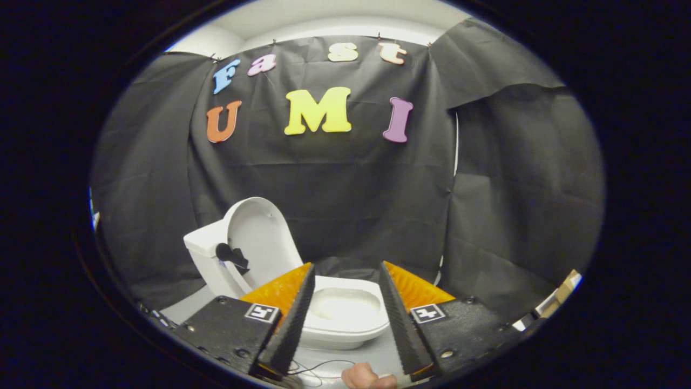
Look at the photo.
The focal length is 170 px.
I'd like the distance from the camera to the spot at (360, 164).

99.3 cm.

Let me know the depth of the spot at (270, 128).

91.6 cm.

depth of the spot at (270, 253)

57.5 cm.

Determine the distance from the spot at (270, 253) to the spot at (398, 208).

81.2 cm.

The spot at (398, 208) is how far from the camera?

108.9 cm.

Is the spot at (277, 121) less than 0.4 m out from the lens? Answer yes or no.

No.

